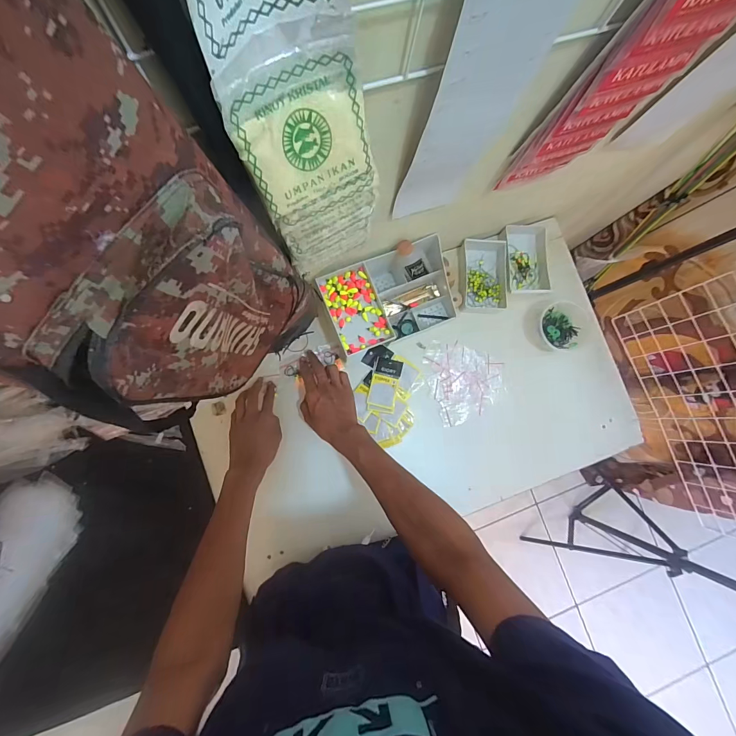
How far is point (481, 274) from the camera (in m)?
0.700
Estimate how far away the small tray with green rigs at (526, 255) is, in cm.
72.0
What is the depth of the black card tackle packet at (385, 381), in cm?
68.1
